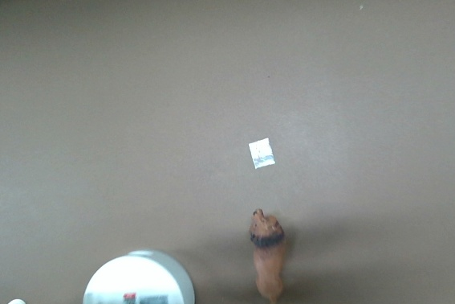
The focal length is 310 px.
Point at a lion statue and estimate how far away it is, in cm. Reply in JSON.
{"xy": [266, 257], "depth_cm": 30.6}
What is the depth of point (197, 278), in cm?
37.0
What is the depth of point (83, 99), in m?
0.374
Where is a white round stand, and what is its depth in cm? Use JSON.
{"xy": [145, 298], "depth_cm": 34.5}
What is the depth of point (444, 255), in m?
0.342
